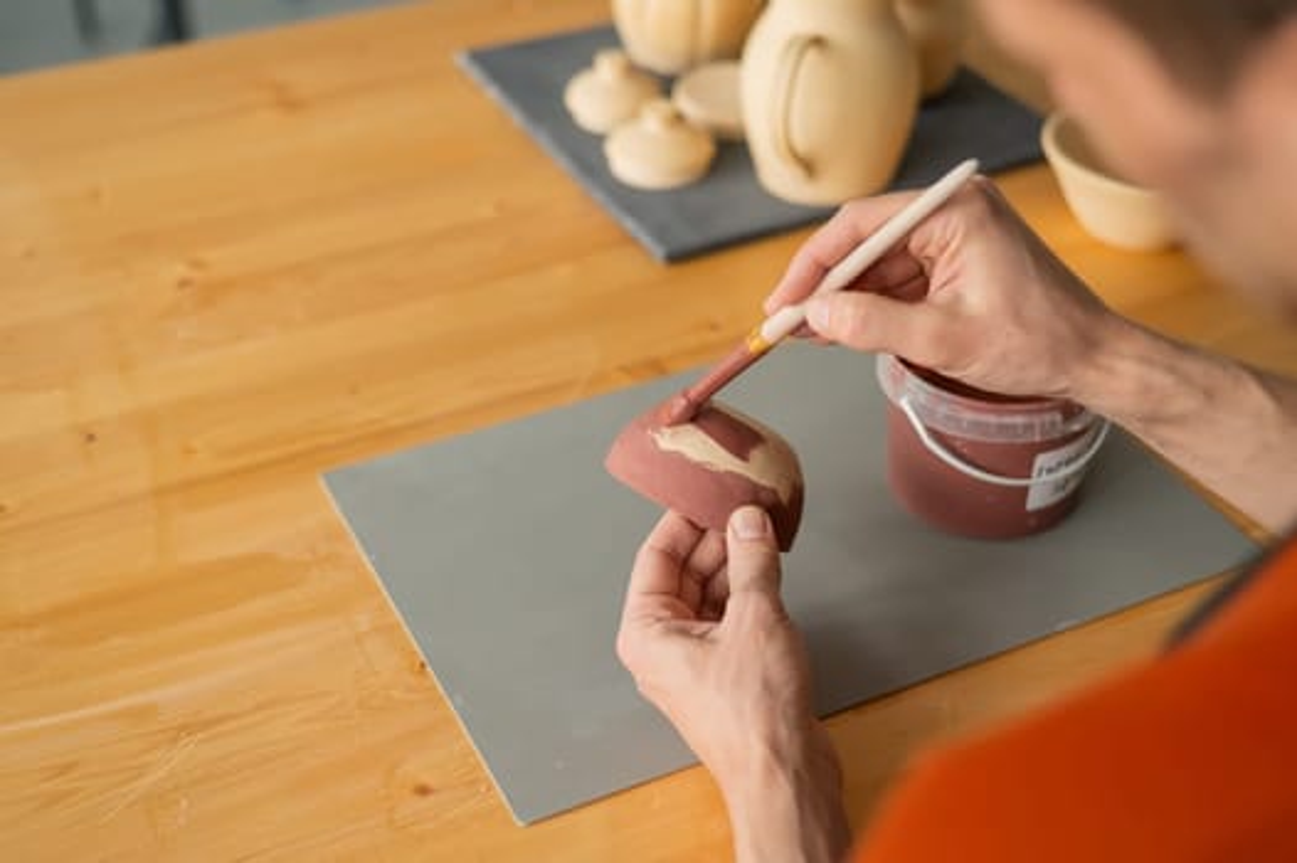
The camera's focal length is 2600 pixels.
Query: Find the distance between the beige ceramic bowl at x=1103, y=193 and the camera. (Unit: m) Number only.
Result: 1.47
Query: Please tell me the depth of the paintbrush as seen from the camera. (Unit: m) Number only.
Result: 1.24
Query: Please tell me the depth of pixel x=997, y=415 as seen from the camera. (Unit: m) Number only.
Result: 1.24
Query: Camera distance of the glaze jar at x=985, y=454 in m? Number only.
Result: 1.26
